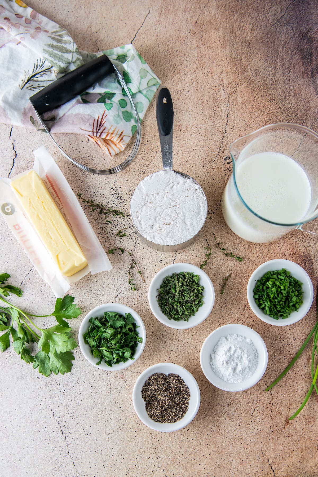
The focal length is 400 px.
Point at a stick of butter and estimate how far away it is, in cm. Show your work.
Location: (48, 222)
Opposite edges: (22, 176), (76, 271)
Size in pixels = √((76 - 22)² + (271 - 176)²) = 109 px
Real size ≈ 11.9 cm
Depth = focal length × real size / size in pixels = 400 × 11.9 / 109 = 43.7 cm
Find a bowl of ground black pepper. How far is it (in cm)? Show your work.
Location: (166, 397)
Opposite edges: (159, 363), (172, 431)
Size in pixels = √((172 - 159)² + (431 - 363)²) = 69 px
Real size ≈ 7.6 cm
Depth = focal length × real size / size in pixels = 400 × 7.6 / 69 = 44.1 cm
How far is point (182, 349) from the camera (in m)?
0.461
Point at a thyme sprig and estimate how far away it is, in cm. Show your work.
Location: (101, 208)
Opposite edges: (77, 196), (124, 216)
Size in pixels = √((124 - 77)² + (216 - 196)²) = 51 px
Real size ≈ 6.0 cm
Depth = focal length × real size / size in pixels = 400 × 6.0 / 51 = 47.1 cm
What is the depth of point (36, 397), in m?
0.465
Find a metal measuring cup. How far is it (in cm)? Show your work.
Location: (167, 162)
Opposite edges: (163, 86), (170, 251)
Size in pixels = √((170 - 163)² + (251 - 86)²) = 165 px
Real size ≈ 17.8 cm
Depth = focal length × real size / size in pixels = 400 × 17.8 / 165 = 43.2 cm
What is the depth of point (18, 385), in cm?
46.7
